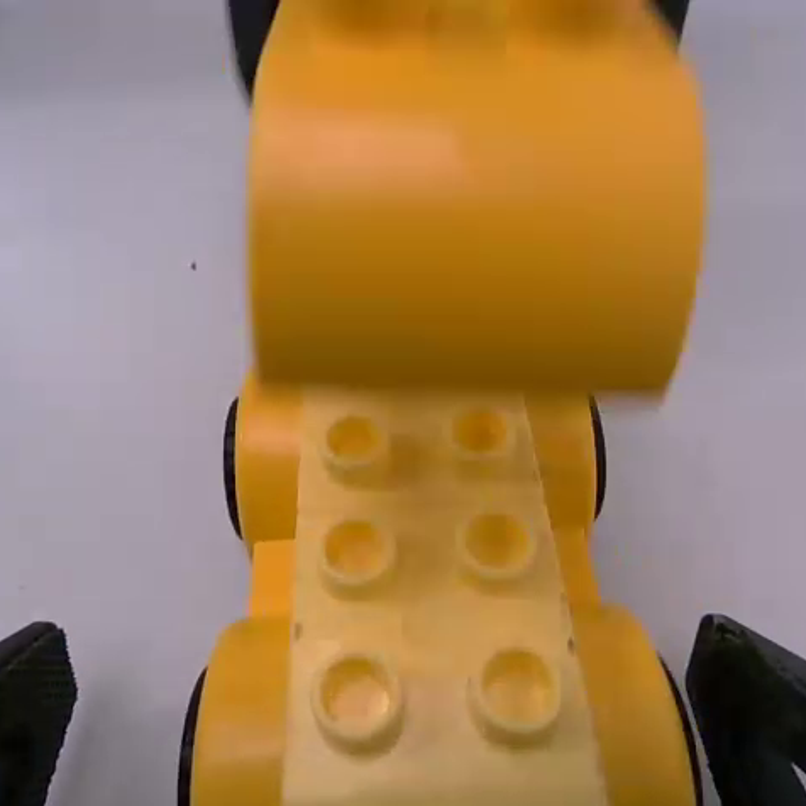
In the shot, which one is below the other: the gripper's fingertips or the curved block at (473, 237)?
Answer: The gripper's fingertips.
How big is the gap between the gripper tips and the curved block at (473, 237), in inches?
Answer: 2.7 inches.
